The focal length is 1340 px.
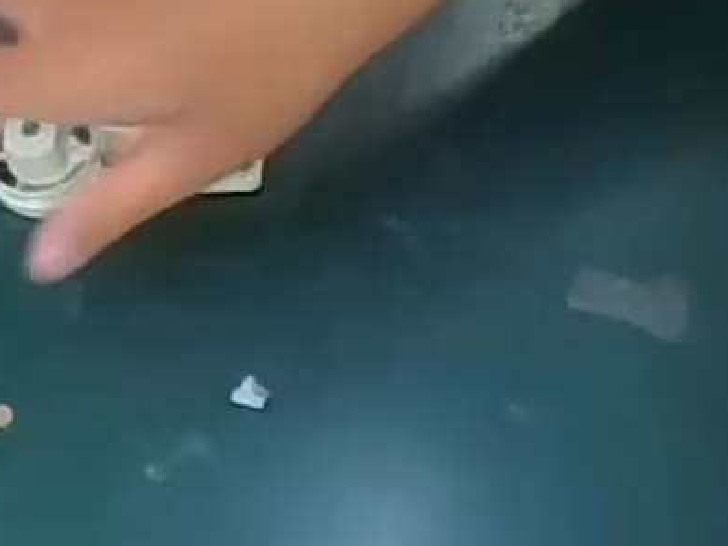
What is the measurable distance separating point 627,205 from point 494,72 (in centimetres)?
7.3

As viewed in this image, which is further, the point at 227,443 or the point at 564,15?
the point at 564,15

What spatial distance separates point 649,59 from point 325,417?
173 mm

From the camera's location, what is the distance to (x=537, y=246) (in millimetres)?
447

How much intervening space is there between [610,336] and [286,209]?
0.118 metres

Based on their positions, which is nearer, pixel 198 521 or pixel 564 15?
pixel 198 521

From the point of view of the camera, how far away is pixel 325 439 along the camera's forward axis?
41.8cm

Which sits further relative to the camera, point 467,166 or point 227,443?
point 467,166

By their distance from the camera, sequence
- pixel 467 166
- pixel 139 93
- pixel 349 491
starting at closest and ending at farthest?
pixel 139 93
pixel 349 491
pixel 467 166

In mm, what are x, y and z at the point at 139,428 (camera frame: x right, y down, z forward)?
(-71, 49, 422)

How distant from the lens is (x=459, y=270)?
0.444 metres

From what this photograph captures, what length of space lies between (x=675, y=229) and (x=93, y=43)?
0.201 m

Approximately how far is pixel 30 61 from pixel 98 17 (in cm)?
2.3

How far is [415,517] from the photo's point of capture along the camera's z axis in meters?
0.407

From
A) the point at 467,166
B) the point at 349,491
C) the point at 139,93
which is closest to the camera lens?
the point at 139,93

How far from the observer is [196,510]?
41.0 centimetres

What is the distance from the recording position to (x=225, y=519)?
0.408m

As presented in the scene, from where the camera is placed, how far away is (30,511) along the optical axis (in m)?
0.410

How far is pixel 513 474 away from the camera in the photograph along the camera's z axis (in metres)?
0.414

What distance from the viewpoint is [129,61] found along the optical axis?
0.371 metres

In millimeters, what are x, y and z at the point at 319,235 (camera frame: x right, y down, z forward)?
(-15, -13, 452)

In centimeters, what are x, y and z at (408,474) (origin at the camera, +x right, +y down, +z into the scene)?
(1.4, 6.2, 41.3)

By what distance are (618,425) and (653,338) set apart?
3.2 cm
